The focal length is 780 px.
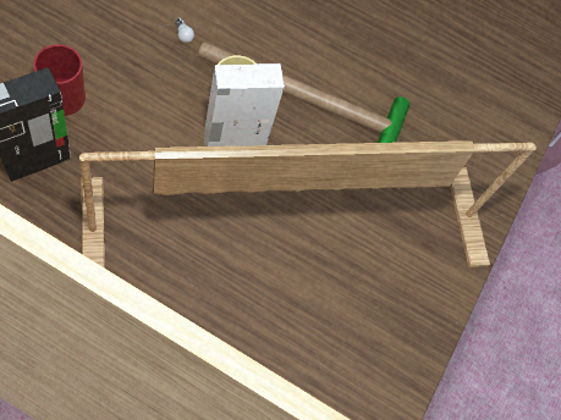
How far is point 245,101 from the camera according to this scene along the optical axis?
1.02m

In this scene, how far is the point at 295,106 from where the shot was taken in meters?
1.22

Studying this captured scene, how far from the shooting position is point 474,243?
115.3 cm

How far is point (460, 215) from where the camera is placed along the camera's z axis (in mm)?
1170

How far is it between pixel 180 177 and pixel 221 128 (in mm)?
169

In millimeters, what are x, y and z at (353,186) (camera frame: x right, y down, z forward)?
(94, -31, 1008)

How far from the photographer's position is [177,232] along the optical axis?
1.09m

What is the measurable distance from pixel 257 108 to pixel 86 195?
25.6 centimetres

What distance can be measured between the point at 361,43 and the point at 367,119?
0.534ft

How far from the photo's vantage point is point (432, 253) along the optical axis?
114.8 cm

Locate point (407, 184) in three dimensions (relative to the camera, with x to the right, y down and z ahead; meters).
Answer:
(0.165, -0.033, 1.023)

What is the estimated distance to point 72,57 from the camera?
3.634 ft

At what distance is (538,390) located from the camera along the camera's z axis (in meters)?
1.99

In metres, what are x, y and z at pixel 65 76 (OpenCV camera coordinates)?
(-0.325, -0.202, 1.157)

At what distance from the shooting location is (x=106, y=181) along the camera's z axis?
110.8 centimetres
